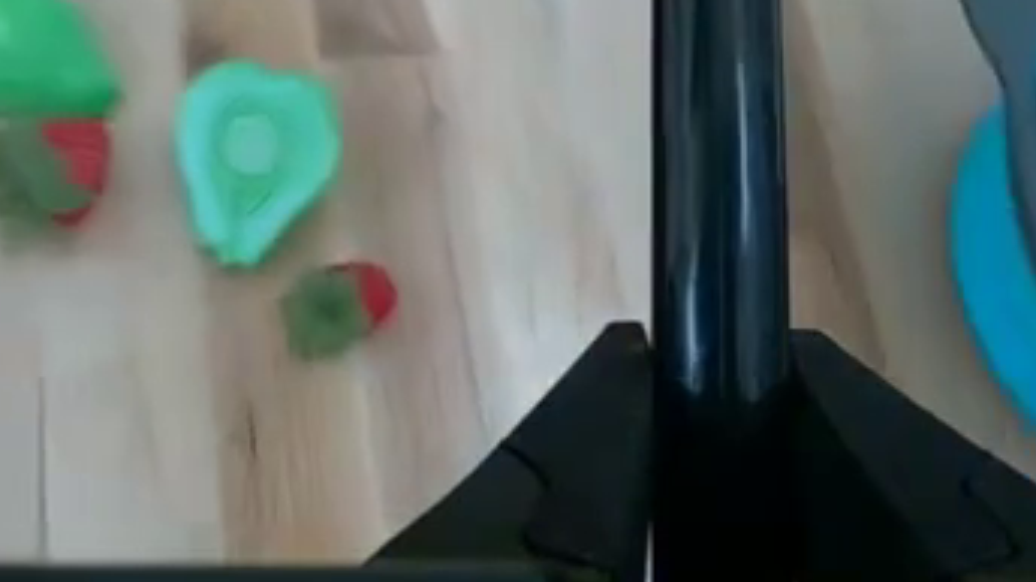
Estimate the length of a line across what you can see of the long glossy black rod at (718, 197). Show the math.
Real span ≈ 1.3 cm
Opposite edges: (655, 197), (784, 197)
Span in pixels = 784 - 655 = 129 px
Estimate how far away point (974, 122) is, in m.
0.343
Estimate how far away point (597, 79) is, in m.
0.362
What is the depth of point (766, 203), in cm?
9.7
